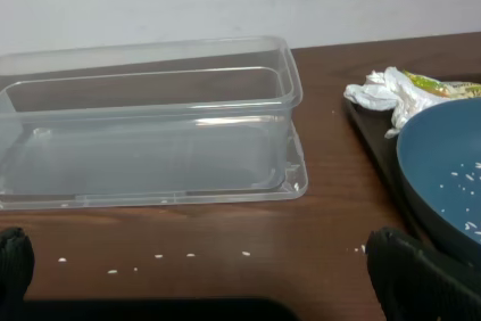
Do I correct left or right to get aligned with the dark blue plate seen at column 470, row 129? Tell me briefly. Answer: Should be right.
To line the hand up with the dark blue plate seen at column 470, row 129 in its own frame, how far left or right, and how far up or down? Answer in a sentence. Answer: It's 24.9 cm to the right and 8.5 cm down.
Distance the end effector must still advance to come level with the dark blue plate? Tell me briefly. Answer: Estimated 22.6 cm.
